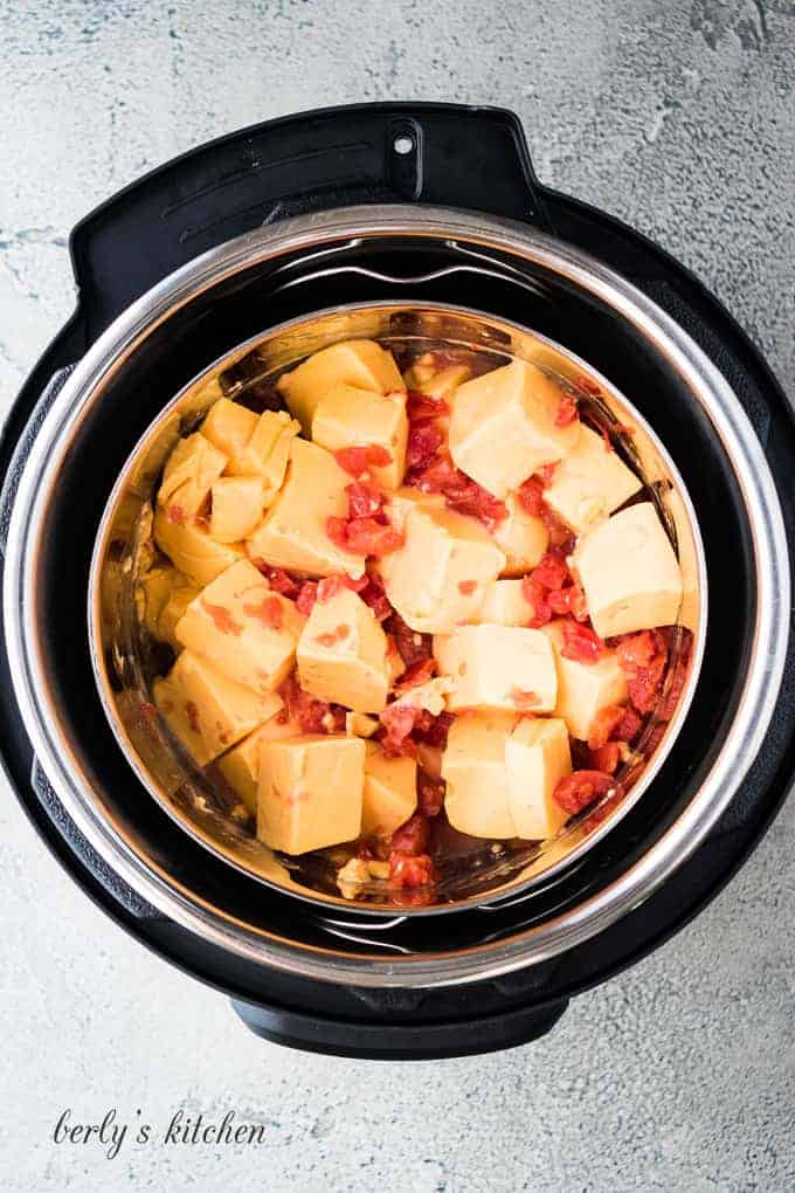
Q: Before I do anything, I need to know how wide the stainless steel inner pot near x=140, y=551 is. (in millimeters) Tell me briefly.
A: Something like 226 mm.
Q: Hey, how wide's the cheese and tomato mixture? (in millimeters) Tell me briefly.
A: About 202 mm, judging by the image.
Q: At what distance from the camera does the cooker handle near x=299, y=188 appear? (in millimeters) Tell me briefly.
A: Roughly 591 mm.
